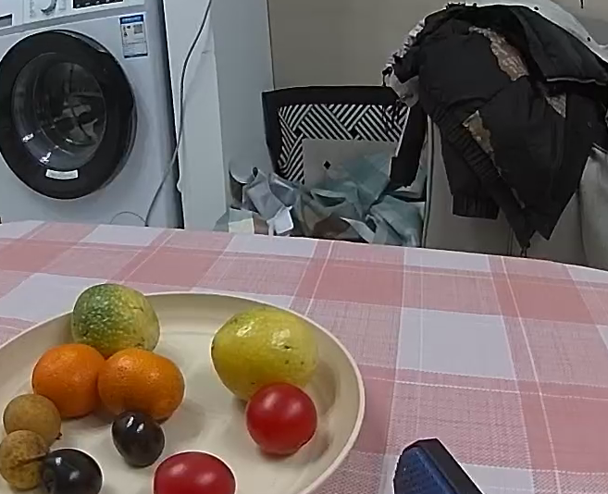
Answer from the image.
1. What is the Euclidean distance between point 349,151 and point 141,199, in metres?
approx. 0.636 m
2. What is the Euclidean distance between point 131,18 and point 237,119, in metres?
approx. 0.351 m
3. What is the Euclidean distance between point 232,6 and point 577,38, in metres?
approx. 0.783 m
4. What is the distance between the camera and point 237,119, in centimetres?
approx. 134.0 cm
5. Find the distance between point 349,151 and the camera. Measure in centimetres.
approx. 163.1 cm
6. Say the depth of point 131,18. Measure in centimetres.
approx. 113.3 cm
